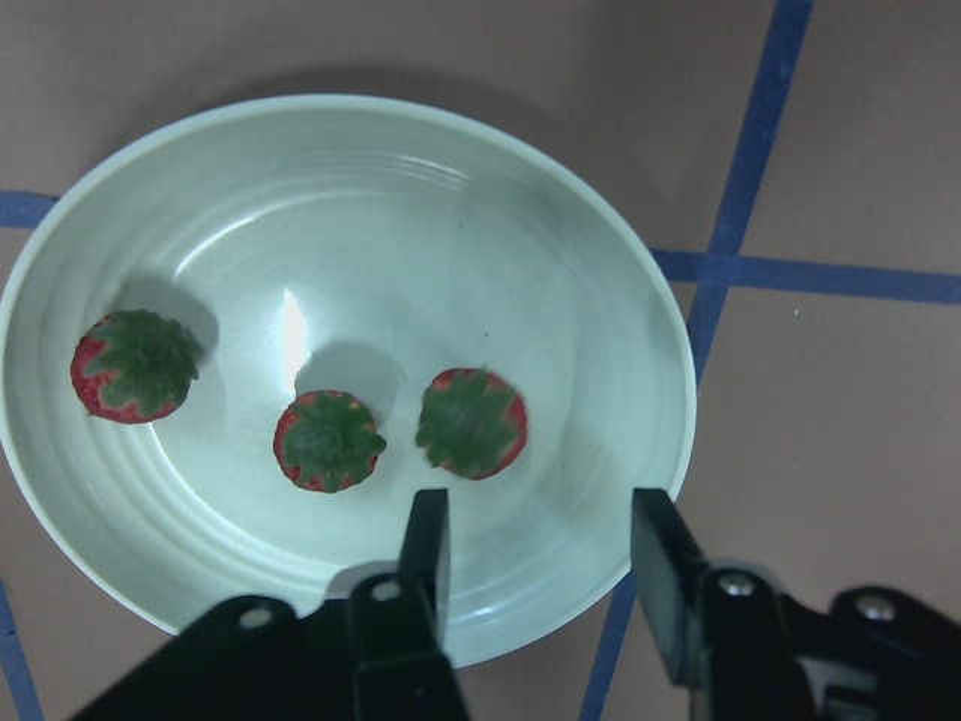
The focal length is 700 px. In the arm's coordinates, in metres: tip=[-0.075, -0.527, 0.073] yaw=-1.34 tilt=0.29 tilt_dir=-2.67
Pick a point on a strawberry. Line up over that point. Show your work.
Strawberry: pixel (135, 361)
Spot straight below the gripper: (518, 385)
Offset right in the image: about -0.101 m
Offset up in the image: about 0.025 m
Image right, in the arm's axes = (cos(yaw), sin(yaw)) = (cos(-1.34), sin(-1.34)) = (0.229, -0.973)
Image up, in the arm's axes = (-sin(yaw), cos(yaw)) = (0.973, 0.229)
Move = offset right * image right + offset up * image up = -0.101 * (0.229, -0.973) + 0.025 * (0.973, 0.229) = (0.001, 0.104) m
New position = tip + move = (-0.075, -0.527) + (0.001, 0.104) = (-0.074, -0.423) m
Distance to move = sqrt(0.001^2 + 0.104^2) = 0.104 m
Already lined up (within 0.02 m)? 0.104 >= 0.02, so no
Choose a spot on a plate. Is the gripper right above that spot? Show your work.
Plate: pixel (362, 247)
Spot straight below the gripper: (518, 385)
Offset right in the image: about -0.042 m
Offset up in the image: about 0.047 m
Image right, in the arm's axes = (cos(yaw), sin(yaw)) = (cos(-1.34), sin(-1.34)) = (0.229, -0.973)
Image up, in the arm's axes = (-sin(yaw), cos(yaw)) = (0.973, 0.229)
Move = offset right * image right + offset up * image up = -0.042 * (0.229, -0.973) + 0.047 * (0.973, 0.229) = (0.036, 0.052) m
New position = tip + move = (-0.075, -0.527) + (0.036, 0.052) = (-0.039, -0.475) m
Distance to move = sqrt(0.036^2 + 0.052^2) = 0.063 m
Lined up (within 0.02 m)? 0.063 >= 0.02, so no
